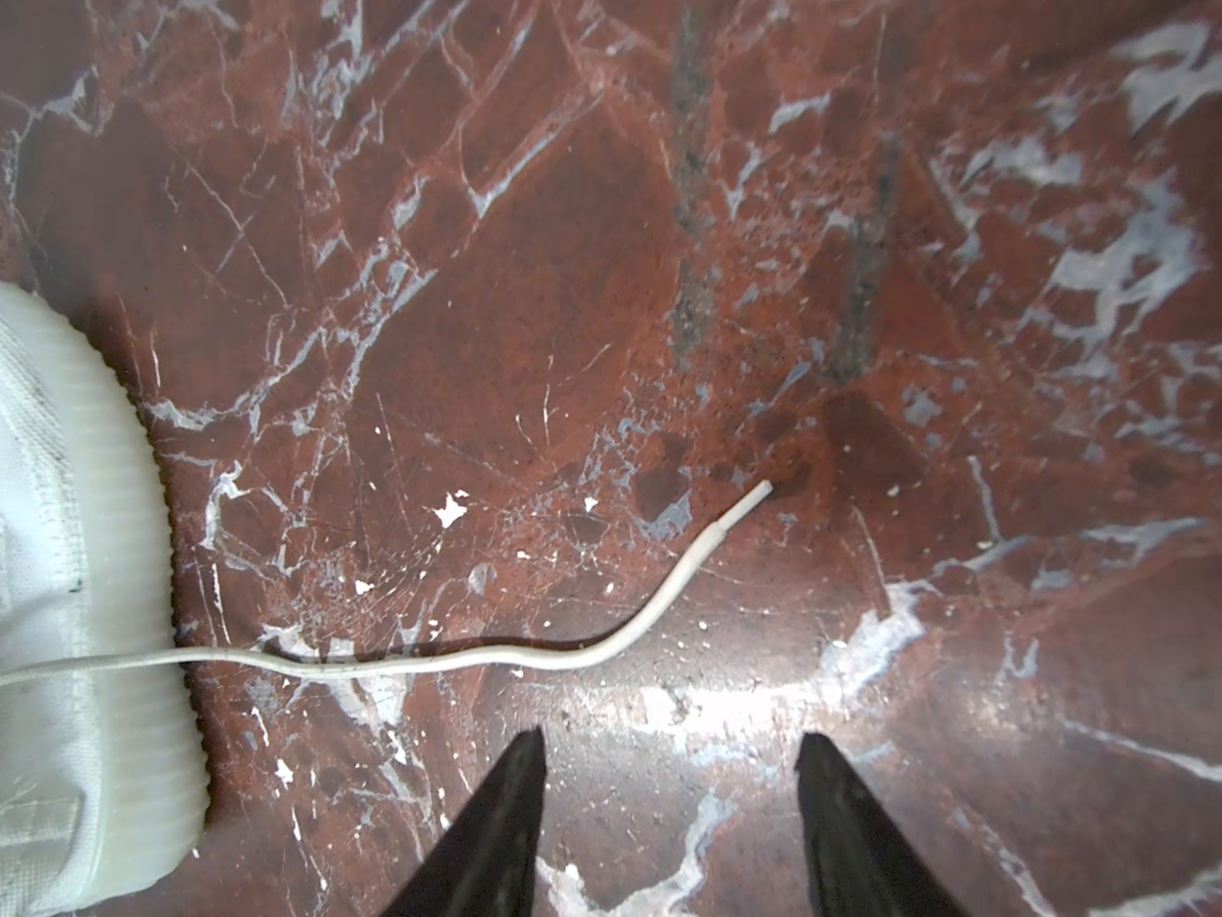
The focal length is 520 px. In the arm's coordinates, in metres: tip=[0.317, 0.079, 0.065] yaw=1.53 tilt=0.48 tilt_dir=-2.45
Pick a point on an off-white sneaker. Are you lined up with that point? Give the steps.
Off-white sneaker: at (75, 761)
Spot straight below the gripper: (726, 624)
Gap right in the image ~ -0.243 m
Gap up in the image ~ -0.067 m
Image right, in the arm's axes = (cos(yaw), sin(yaw)) = (cos(1.53), sin(1.53)) = (0.041, 0.999)
Image up, in the arm's axes = (-sin(yaw), cos(yaw)) = (-0.999, 0.041)
Move = gap right * image right + gap up * image up = -0.243 * (0.041, 0.999) + (-0.067) * (-0.999, 0.041) = (0.057, -0.246) m
Target = tip + move = (0.317, 0.079) + (0.057, -0.246) = (0.374, -0.167) m
Distance to move = sqrt(0.057**2 + (-0.246)**2) = 0.253 m
Lined up (within 0.02 m)? 0.253 >= 0.02, so no
